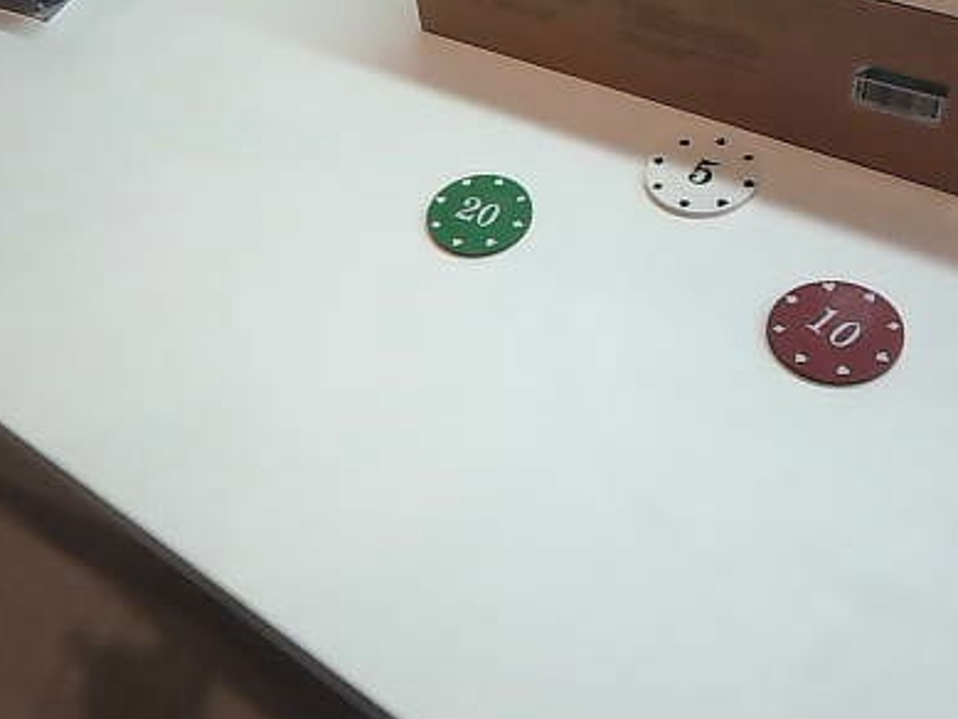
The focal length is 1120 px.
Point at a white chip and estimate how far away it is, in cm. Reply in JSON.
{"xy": [703, 176], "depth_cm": 39.8}
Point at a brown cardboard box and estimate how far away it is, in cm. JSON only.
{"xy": [882, 20], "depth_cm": 34.3}
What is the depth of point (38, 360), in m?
0.419
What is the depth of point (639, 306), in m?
0.372
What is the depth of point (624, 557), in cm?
32.2
